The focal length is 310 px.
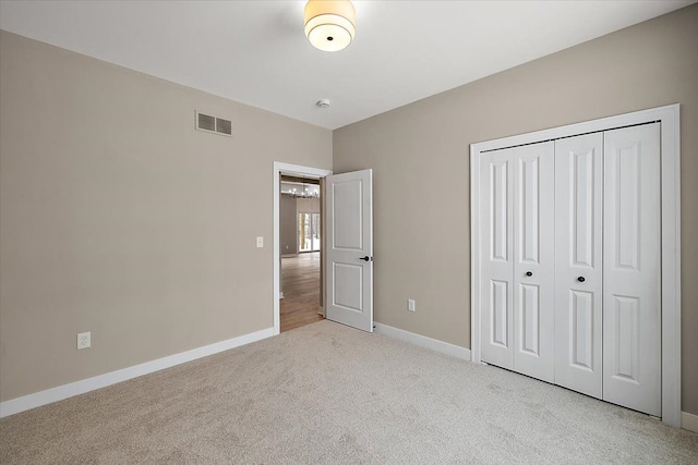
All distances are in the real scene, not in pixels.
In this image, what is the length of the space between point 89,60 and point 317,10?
83.0 inches

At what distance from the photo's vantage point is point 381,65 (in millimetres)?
2689

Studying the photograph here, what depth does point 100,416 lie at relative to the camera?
219 centimetres

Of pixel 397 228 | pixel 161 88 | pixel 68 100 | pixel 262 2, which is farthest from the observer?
pixel 397 228

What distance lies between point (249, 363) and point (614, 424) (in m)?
2.92

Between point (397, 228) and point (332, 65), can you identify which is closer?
point (332, 65)

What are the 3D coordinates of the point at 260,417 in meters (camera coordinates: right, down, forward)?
(-0.62, 1.29, 2.16)

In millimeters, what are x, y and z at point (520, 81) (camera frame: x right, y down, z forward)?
(1503, -1326, 2707)

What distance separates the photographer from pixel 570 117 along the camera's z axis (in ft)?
8.05

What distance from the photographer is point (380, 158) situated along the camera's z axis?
3.87 meters

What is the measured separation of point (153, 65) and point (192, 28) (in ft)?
2.58

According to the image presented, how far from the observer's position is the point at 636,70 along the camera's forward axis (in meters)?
2.18

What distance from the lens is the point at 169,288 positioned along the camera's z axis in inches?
118

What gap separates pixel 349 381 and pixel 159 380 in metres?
1.66

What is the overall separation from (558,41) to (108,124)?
3709 millimetres

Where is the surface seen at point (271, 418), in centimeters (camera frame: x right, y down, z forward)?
(-54, 129, 214)

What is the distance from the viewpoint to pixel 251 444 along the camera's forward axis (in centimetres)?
189

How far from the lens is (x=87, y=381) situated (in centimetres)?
252

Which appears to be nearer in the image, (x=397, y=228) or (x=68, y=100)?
(x=68, y=100)

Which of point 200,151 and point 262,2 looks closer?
point 262,2

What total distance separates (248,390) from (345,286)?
6.27 ft

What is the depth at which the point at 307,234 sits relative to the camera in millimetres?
13922

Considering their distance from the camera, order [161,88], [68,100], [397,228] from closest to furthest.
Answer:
[68,100]
[161,88]
[397,228]
